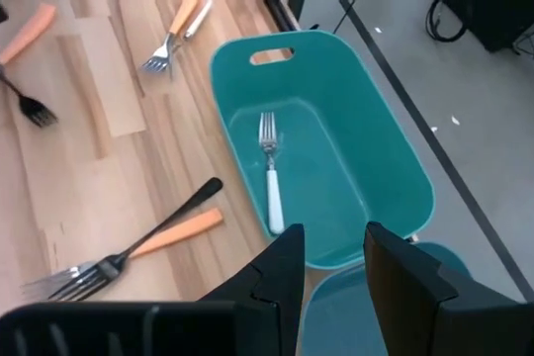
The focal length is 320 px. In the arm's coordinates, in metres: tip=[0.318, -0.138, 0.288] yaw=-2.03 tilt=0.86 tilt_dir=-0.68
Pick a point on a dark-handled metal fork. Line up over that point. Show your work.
Dark-handled metal fork: at (104, 272)
Where the gripper would land: (251, 311)
Error right in the picture ≈ -0.159 m
Error up in the picture ≈ 0.033 m
Picture right, in the arm's axes = (cos(yaw), sin(yaw)) = (cos(-2.03), sin(-2.03)) = (-0.443, -0.896)
Picture up, in the arm's axes = (-sin(yaw), cos(yaw)) = (0.896, -0.443)
Move = error right × picture right + error up × picture up = -0.159 × (-0.443, -0.896) + 0.033 × (0.896, -0.443) = (0.100, 0.128) m
Target = tip + move = (0.318, -0.138) + (0.100, 0.128) = (0.418, -0.010) m
Length of the move = √(0.100² + 0.128²) = 0.162 m
Lined up already (within 0.02 m)? 0.162 ≥ 0.02, so no
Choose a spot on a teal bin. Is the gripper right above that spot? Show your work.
Teal bin: at (354, 182)
Where the gripper would land: (251, 311)
Error right in the picture ≈ 0.131 m
Error up in the picture ≈ 0.177 m
Picture right, in the arm's axes = (cos(yaw), sin(yaw)) = (cos(-2.03), sin(-2.03)) = (-0.443, -0.896)
Picture up, in the arm's axes = (-sin(yaw), cos(yaw)) = (0.896, -0.443)
Move = error right × picture right + error up × picture up = 0.131 × (-0.443, -0.896) + 0.177 × (0.896, -0.443) = (0.101, -0.196) m
Target = tip + move = (0.318, -0.138) + (0.101, -0.196) = (0.419, -0.334) m
Length of the move = √(0.101² + (-0.196)²) = 0.220 m
Lined up (within 0.02 m)? 0.220 ≥ 0.02, so no
